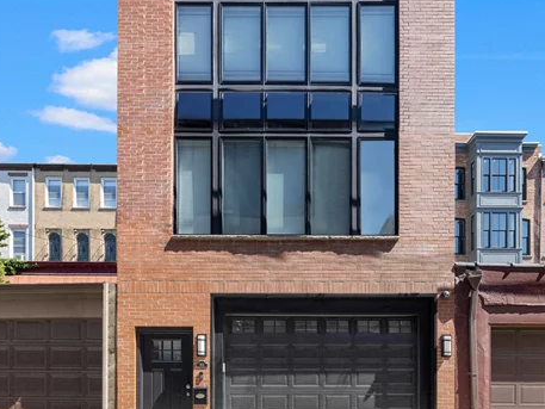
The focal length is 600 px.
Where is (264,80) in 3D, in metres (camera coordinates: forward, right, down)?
(12.39, -0.17, -2.57)

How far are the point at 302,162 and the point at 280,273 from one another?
2.33 m

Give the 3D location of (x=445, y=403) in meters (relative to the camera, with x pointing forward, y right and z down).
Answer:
(11.99, 3.46, 3.99)

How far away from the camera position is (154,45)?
12.2 meters

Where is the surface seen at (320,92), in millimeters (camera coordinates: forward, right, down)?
(12334, 987, -2316)

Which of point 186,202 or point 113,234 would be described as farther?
point 113,234

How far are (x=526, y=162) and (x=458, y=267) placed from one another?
32.2 m

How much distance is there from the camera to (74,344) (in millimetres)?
12300

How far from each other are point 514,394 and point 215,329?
6.41m

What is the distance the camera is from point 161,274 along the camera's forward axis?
12.1 metres

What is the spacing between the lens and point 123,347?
12.1 meters

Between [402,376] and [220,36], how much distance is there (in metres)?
7.99

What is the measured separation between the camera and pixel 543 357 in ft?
41.2

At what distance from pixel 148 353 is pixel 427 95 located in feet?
25.4

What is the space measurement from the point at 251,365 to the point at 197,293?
191 cm

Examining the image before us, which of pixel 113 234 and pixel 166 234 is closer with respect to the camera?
pixel 166 234

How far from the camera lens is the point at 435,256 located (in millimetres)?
12051

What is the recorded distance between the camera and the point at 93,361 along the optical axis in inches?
482

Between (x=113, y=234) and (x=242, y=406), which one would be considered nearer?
(x=242, y=406)

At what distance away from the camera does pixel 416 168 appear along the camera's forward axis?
1213 cm

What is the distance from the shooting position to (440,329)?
1208 centimetres
